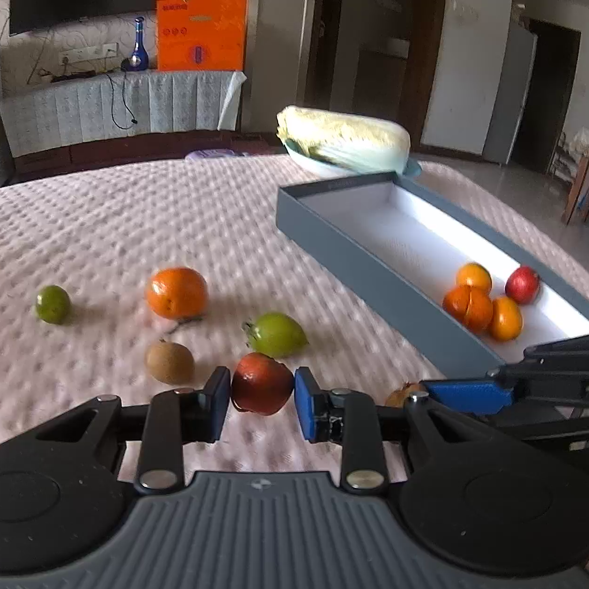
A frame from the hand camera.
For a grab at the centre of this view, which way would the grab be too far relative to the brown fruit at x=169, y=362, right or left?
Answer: right
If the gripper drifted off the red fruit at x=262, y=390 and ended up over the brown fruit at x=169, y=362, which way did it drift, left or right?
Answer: left
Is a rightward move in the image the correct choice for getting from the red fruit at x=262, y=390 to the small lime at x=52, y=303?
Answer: no
